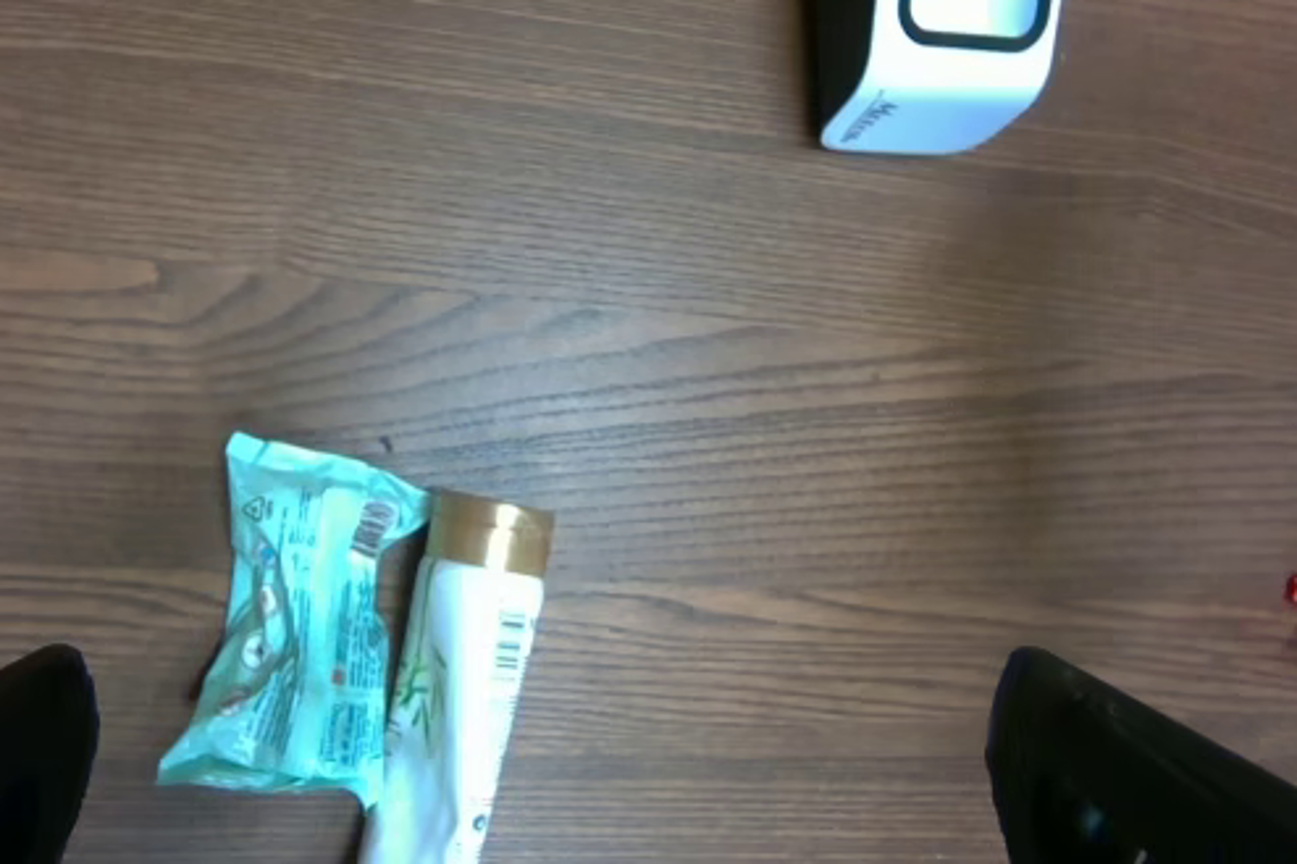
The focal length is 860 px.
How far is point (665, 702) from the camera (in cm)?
36.6
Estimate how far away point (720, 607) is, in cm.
37.6
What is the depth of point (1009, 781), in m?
0.09
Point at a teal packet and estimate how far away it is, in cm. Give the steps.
Location: (282, 734)
Edges: (266, 790), (337, 459)
Span in the image = sqrt((337 - 266)^2 + (790 - 459)^2) = 339 px
Real span: about 12.3 cm
Depth = focal length * real span / span in the image = 860 * 12.3 / 339 = 31.2 cm
